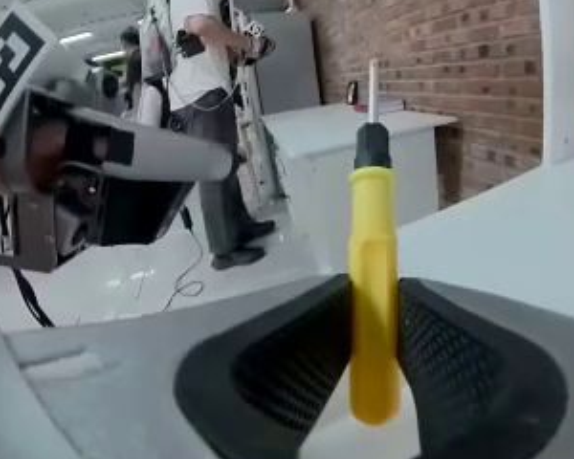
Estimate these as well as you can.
Is the spot at (234, 4) more distant from the camera than 400 centimeters?
Options: No | Yes
Answer: No
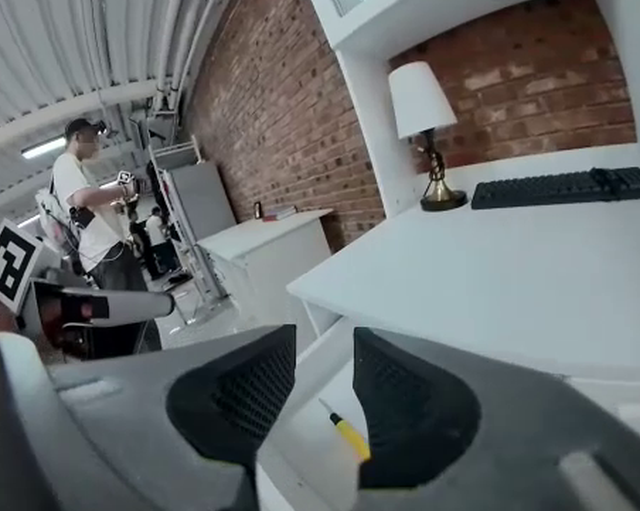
Is the spot at (313, 150) more distant from the camera than 190 centimeters?
Options: No | Yes
Answer: No
